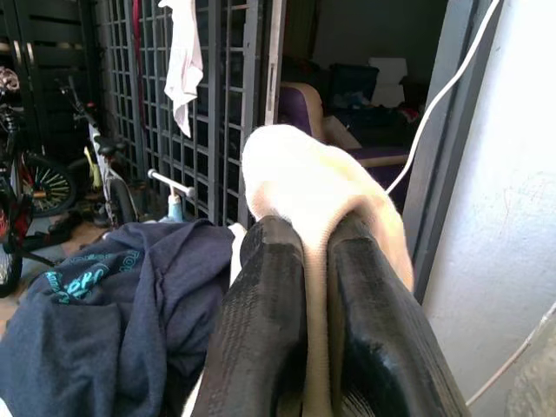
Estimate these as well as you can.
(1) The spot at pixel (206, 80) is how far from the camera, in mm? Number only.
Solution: 1301
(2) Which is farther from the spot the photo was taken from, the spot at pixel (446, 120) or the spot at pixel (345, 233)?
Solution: spot at pixel (446, 120)
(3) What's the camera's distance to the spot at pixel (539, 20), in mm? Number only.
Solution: 618
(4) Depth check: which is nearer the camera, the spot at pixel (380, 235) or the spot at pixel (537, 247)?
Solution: spot at pixel (380, 235)
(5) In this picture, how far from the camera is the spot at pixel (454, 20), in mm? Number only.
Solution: 667
